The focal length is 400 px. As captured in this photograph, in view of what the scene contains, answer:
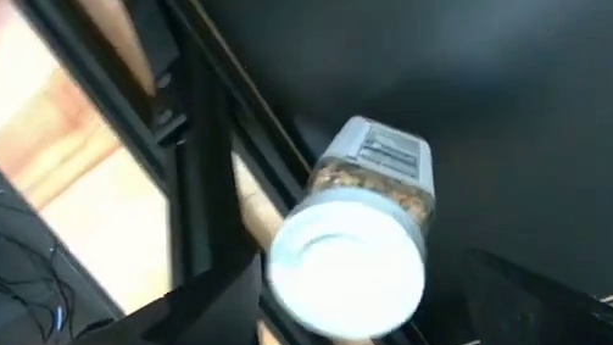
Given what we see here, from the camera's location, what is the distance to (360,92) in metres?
0.202

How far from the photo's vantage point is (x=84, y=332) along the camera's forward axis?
1.163 m

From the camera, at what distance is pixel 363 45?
194 mm

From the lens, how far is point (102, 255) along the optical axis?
11.16 inches

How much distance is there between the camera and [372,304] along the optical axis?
0.110 metres

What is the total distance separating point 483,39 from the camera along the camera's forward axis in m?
0.181

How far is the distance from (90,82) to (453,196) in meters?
0.202

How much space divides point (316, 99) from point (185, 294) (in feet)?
0.489

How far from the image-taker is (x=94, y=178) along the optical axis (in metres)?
0.261

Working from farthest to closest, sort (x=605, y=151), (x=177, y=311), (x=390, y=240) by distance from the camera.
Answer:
(x=605, y=151) > (x=390, y=240) > (x=177, y=311)

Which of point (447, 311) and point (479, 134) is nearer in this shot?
point (479, 134)

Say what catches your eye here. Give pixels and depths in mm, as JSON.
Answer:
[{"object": "white round lid", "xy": [347, 274], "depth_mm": 110}]

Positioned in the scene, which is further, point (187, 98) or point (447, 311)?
point (447, 311)

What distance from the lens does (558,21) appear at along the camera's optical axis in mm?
171

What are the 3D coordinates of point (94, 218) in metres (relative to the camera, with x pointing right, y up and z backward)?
(-0.144, -0.032, -0.273)

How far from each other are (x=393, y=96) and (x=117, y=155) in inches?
6.71

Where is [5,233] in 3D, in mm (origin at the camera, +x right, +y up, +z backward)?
(-817, -167, -1098)

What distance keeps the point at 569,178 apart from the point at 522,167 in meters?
0.024
